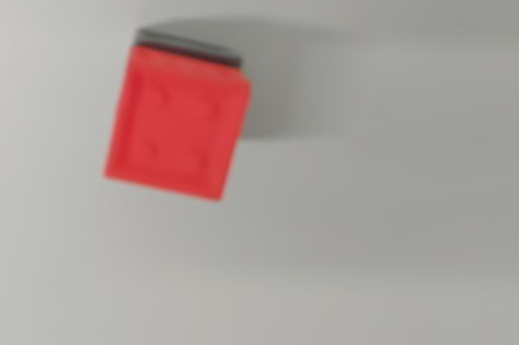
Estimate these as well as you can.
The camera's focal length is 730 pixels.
Relative to the camera, the red cube sits at a depth of 31.5 cm.
Measured across, the red cube comes to 5.4 cm.
